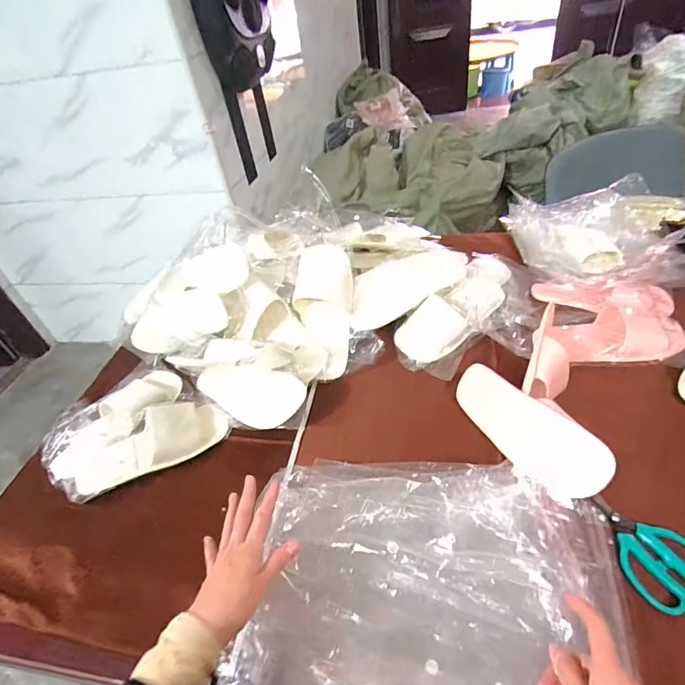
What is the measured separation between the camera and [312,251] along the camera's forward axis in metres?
0.832

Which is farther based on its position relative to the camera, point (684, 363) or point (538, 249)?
point (538, 249)

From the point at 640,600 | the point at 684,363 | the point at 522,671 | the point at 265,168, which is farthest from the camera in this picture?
the point at 265,168

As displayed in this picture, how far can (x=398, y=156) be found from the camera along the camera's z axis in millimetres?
2355

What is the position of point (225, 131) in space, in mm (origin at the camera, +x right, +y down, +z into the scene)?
(-412, -743, 1469)

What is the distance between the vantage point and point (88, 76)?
1.393 meters

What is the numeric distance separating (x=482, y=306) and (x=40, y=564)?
0.807m

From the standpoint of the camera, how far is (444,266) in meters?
0.836

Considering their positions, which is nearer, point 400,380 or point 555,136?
point 400,380

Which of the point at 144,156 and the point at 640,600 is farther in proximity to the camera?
the point at 144,156

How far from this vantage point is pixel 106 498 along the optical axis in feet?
2.055

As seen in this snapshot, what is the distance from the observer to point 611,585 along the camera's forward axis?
46.5cm

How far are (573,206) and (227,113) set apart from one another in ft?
3.844

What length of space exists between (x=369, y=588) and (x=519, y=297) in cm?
60.8

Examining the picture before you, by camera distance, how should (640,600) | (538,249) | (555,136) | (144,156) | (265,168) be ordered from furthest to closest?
1. (555,136)
2. (265,168)
3. (144,156)
4. (538,249)
5. (640,600)

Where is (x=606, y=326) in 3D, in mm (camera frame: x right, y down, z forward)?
(462, -28, 730)

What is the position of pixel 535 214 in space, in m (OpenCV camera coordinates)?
(0.465, -0.308, 1.007)

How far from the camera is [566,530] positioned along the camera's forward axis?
511mm

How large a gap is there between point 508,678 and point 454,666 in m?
0.050

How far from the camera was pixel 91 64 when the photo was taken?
4.572ft

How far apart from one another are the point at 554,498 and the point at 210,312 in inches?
25.90

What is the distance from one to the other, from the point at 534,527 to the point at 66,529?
63.9 centimetres

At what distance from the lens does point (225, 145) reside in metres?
1.490
